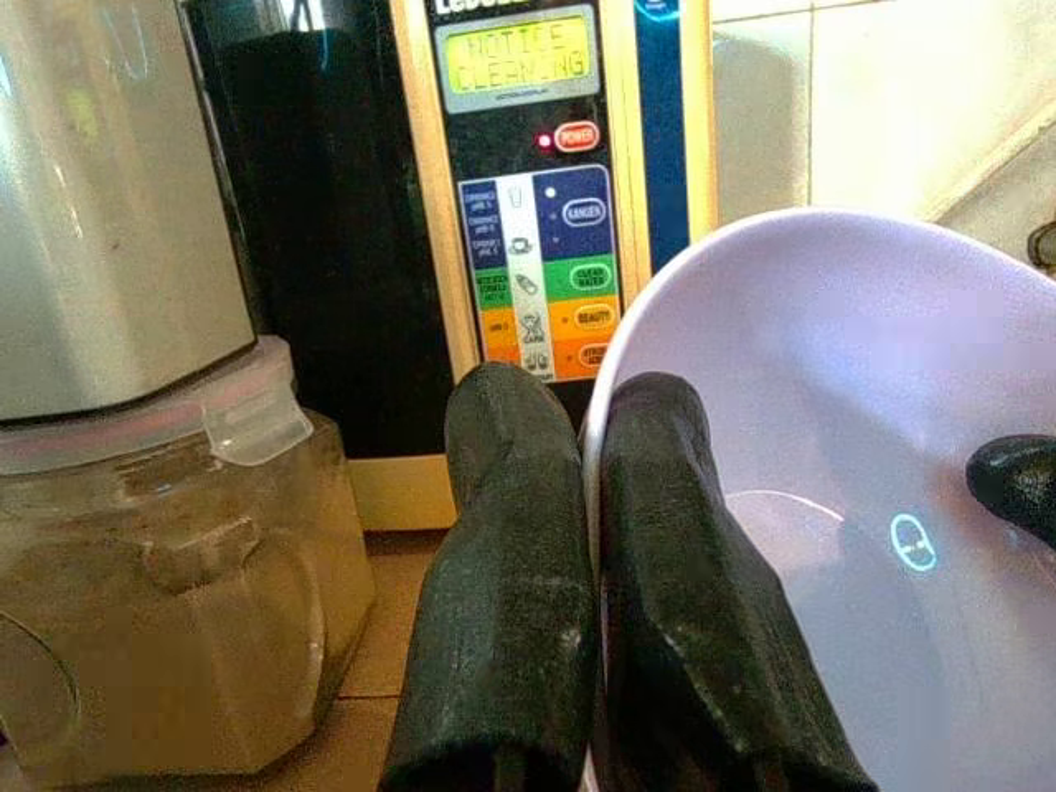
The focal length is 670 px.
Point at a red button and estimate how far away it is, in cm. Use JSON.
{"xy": [576, 136], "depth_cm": 29.4}
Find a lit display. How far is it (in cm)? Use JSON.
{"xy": [515, 55], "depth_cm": 28.3}
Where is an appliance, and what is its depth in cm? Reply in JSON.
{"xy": [561, 216], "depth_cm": 30.5}
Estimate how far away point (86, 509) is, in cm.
20.8
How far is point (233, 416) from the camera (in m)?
0.224
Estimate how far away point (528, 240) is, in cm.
30.9
